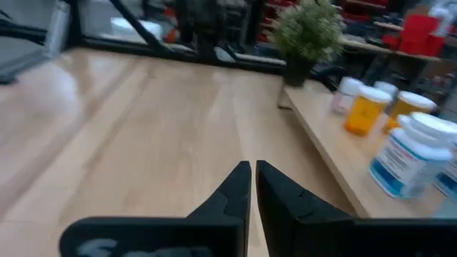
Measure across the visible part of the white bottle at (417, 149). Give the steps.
True size ≈ 8.9 cm
Edges: (391, 195), (436, 117)
Apparent size = √((436 − 391)² + (195 − 117)²) = 90 px
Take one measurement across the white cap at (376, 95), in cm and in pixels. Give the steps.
True size ≈ 4.4 cm
Edges: (360, 91), (391, 99)
Apparent size = √((391 − 360)² + (99 − 91)²) = 32 px
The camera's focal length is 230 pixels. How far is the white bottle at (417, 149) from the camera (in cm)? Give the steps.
Depth = focal length × true size ÷ apparent size = 230 × 8.9 ÷ 90 = 22.7 cm
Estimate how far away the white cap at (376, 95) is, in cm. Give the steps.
Depth = focal length × true size ÷ apparent size = 230 × 4.4 ÷ 32 = 31.6 cm
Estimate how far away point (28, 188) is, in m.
0.237
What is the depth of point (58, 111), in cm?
36.1
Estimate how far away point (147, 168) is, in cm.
29.0
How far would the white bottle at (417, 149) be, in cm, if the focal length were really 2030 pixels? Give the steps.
Depth = focal length × true size ÷ apparent size = 2030 × 8.9 ÷ 90 = 200.7 cm
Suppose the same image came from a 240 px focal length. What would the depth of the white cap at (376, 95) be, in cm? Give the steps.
Depth = focal length × true size ÷ apparent size = 240 × 4.4 ÷ 32 = 33.0 cm
